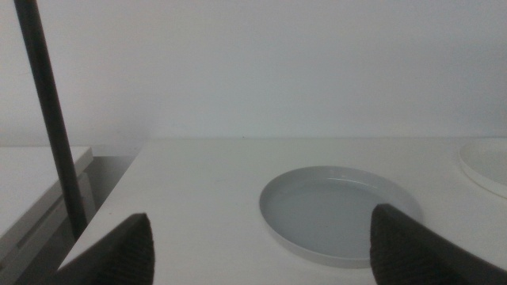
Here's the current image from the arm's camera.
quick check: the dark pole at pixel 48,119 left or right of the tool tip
Left
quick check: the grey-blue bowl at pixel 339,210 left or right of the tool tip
Right
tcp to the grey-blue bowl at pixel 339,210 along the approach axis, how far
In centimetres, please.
26.8 cm
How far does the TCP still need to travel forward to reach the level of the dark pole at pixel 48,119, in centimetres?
27.6 cm
